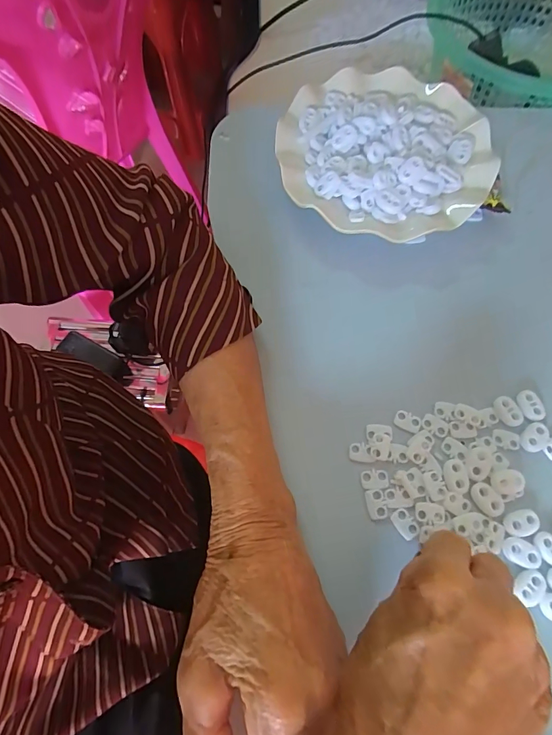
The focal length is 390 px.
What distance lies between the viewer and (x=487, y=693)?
0.143 metres

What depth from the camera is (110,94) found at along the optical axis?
0.608 m

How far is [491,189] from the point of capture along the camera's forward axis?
1.049 ft

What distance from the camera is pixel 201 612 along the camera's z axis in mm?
192

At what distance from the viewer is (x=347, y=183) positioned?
310mm

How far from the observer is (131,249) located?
23.5 cm

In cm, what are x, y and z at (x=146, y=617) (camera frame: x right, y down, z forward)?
(-11.0, 21.2, 33.1)

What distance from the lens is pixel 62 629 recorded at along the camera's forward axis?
254mm

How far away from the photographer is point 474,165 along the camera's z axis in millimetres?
330

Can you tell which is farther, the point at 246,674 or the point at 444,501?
the point at 444,501

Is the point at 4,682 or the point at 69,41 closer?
the point at 4,682

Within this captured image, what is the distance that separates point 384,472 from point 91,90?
68.0 cm

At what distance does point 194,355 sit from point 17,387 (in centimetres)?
10.2

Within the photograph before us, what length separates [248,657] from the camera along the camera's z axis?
170 mm

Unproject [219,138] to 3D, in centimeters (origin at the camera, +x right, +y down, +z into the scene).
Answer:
(-5.2, -21.1, 36.2)

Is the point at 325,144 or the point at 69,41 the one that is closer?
the point at 325,144

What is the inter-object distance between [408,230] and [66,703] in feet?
1.483

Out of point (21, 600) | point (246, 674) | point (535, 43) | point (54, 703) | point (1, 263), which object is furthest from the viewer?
point (535, 43)

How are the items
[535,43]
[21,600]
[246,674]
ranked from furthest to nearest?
[535,43] → [21,600] → [246,674]

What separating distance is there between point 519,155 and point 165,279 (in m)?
0.339

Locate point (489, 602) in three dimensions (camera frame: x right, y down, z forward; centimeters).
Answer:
(8.4, 9.2, 15.4)

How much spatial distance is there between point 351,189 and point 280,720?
12.81 inches

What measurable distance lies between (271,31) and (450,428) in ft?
1.815
